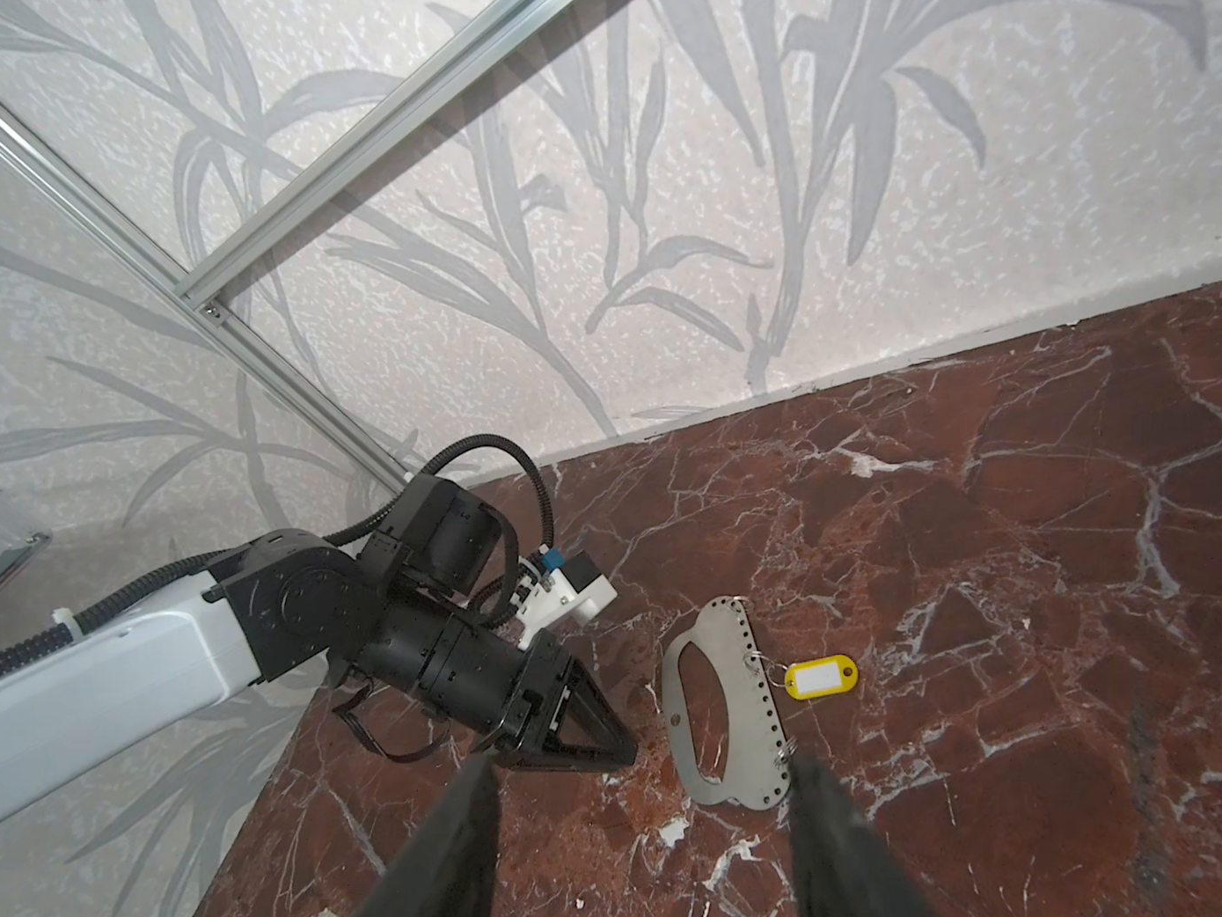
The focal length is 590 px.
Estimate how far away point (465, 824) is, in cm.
7.7
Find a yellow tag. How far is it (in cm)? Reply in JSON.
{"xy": [824, 677], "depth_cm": 39.7}
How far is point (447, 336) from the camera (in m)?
0.723
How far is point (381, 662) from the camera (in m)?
0.365
